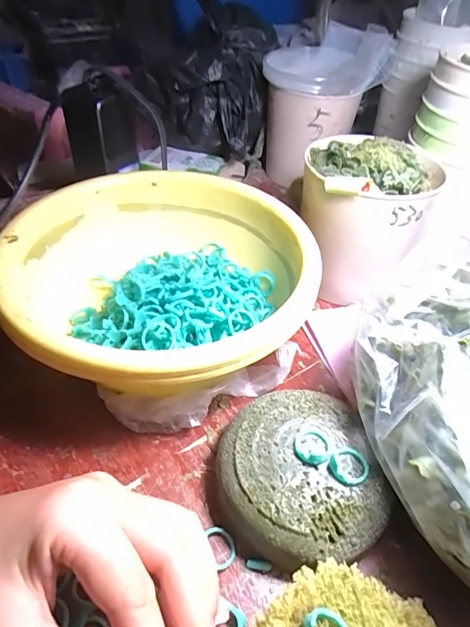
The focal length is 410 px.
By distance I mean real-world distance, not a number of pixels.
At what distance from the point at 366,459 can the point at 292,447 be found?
0.045 meters

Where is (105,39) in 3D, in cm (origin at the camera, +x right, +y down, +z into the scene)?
(-24.3, -51.4, 76.9)

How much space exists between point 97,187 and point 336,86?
28.1 centimetres

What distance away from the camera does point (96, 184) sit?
370 mm

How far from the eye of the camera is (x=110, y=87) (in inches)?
15.46

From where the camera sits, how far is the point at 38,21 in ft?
2.360

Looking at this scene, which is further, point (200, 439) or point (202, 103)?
point (202, 103)

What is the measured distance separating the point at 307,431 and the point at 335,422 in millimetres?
20

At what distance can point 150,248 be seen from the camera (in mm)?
448

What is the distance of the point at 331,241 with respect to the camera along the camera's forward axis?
354 millimetres

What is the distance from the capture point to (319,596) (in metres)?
0.195

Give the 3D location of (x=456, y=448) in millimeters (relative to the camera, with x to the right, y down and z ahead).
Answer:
(97, 59, 180)

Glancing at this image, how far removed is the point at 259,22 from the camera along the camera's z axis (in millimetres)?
502

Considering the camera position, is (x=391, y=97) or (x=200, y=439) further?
(x=391, y=97)

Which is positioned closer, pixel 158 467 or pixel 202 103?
pixel 158 467

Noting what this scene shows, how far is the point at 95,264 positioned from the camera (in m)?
0.450

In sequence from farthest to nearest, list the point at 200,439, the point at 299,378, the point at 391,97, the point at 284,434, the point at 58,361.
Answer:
the point at 391,97, the point at 299,378, the point at 200,439, the point at 284,434, the point at 58,361

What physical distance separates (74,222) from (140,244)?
3.70 inches

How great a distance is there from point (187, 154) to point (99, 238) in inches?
7.68

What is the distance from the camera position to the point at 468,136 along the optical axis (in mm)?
334

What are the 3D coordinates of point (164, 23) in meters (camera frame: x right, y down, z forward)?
(-0.129, -0.531, 0.750)

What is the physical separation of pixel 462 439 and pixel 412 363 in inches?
2.06

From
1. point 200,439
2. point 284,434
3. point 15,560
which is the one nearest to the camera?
point 15,560
